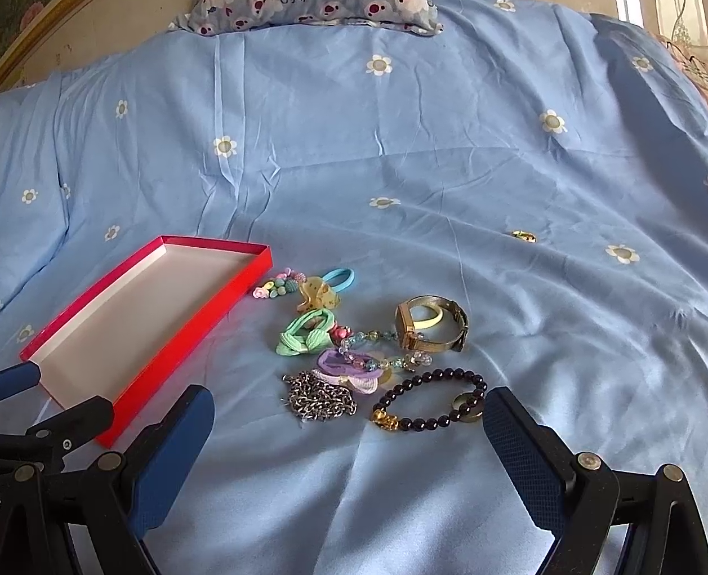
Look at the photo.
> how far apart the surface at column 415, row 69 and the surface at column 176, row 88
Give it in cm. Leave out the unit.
47.6
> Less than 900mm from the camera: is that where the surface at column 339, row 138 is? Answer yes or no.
yes
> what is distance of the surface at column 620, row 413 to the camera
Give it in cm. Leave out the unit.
16.7
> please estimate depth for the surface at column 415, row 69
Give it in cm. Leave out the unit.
53.4
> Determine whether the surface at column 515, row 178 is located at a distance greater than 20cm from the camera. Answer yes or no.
yes
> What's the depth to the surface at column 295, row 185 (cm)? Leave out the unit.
57.4
